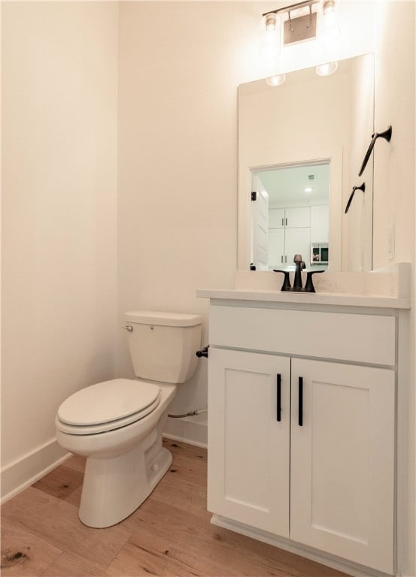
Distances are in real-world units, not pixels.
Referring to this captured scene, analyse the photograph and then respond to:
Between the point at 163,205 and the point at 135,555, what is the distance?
5.17ft

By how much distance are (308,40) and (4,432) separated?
222cm

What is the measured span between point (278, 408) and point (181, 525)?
2.13 feet

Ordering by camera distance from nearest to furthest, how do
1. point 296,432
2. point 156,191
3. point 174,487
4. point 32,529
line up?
point 296,432 < point 32,529 < point 174,487 < point 156,191

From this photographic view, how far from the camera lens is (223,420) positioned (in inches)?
38.3

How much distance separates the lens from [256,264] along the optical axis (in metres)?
1.42

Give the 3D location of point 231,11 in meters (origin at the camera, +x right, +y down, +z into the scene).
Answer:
(0.12, -1.45, 1.48)

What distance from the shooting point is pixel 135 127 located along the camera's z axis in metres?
1.76

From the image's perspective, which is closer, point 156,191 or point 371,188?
point 371,188

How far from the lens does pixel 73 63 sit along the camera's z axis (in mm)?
1503

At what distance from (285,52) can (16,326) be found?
5.89ft

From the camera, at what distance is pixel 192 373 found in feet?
5.03

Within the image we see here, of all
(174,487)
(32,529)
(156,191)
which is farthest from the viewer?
(156,191)

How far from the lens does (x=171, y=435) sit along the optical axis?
1676mm

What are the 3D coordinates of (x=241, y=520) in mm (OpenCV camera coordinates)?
(111, 777, 947)

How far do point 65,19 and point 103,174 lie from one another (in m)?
0.74

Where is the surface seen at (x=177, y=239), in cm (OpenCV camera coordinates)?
(-18, -29, 164)

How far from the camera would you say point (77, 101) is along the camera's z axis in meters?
1.54

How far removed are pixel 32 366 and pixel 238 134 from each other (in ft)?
5.02

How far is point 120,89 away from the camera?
1801 mm

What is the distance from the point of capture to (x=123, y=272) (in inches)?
71.1

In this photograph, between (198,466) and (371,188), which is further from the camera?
(198,466)

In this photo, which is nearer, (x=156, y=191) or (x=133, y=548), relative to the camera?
(x=133, y=548)
